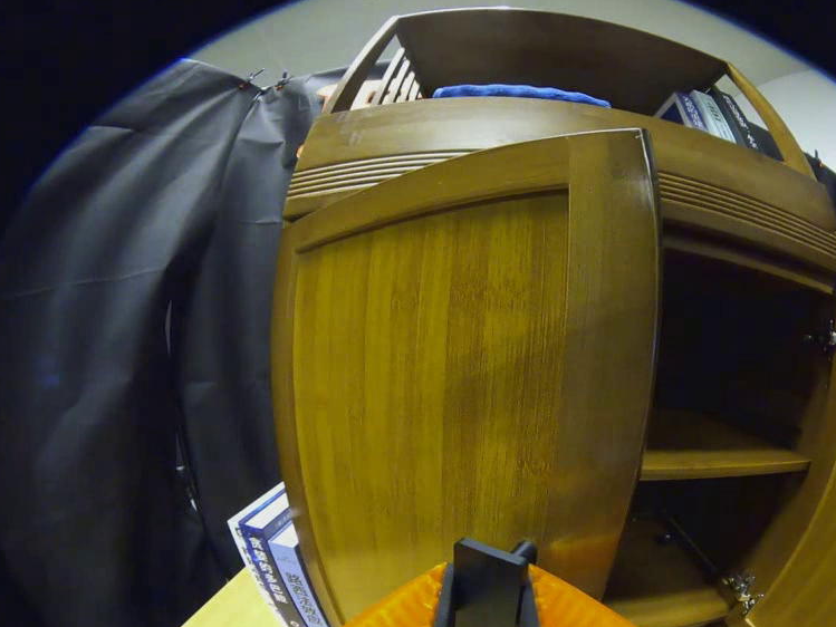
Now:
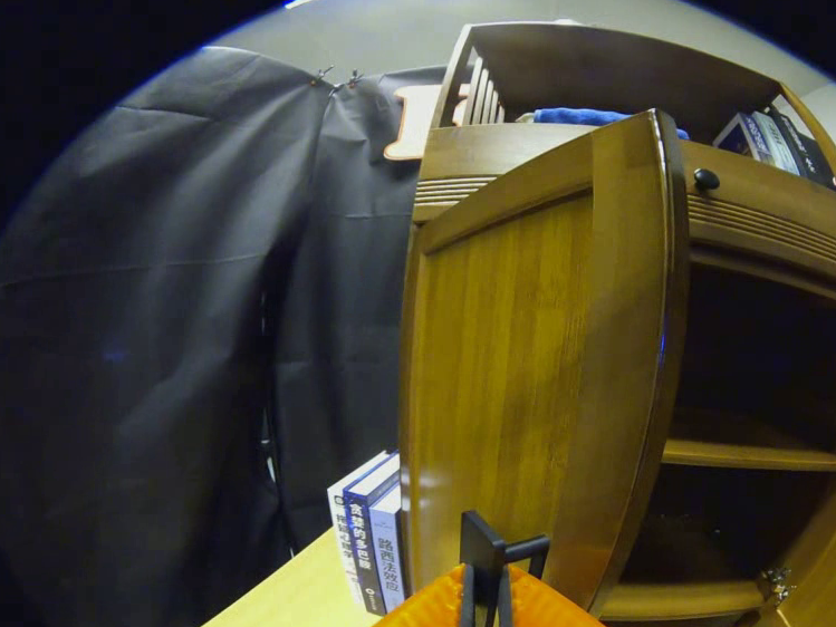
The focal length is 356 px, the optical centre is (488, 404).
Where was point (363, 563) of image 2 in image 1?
[279, 597]
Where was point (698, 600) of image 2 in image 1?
[654, 615]
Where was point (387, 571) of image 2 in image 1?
[304, 605]
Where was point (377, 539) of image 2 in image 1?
[285, 573]
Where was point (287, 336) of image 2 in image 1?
[193, 353]
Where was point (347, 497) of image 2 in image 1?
[244, 530]
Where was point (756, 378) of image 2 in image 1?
[696, 373]
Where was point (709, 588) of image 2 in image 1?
[663, 603]
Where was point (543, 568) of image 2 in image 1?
out of view
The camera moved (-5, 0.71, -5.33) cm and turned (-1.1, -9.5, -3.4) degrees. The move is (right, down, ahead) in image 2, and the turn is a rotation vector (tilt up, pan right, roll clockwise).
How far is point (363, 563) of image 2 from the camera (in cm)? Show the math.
Same point in image 1: (279, 597)
Lens distortion: too large to triangulate
Depth ≈ 43.5 cm
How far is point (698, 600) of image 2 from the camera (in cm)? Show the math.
Same point in image 1: (654, 615)
Lens distortion: too large to triangulate
Depth ≈ 37.8 cm
